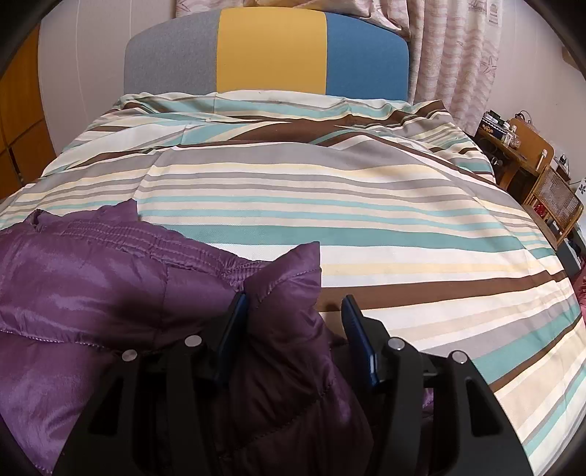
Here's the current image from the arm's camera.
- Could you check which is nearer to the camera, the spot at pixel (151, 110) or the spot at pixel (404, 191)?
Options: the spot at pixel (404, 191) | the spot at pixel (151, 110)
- the spot at pixel (404, 191)
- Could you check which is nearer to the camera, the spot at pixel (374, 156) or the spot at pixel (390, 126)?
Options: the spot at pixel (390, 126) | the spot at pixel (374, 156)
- the spot at pixel (374, 156)
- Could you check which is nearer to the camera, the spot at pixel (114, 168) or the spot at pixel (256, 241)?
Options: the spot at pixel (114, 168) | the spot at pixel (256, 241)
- the spot at pixel (256, 241)
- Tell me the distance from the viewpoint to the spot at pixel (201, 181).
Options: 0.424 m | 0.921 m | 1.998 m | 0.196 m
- 0.196 m
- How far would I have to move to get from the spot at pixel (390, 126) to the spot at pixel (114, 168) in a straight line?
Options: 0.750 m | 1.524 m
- 0.750 m
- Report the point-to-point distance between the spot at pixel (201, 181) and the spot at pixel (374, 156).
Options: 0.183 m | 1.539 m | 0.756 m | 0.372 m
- 0.183 m
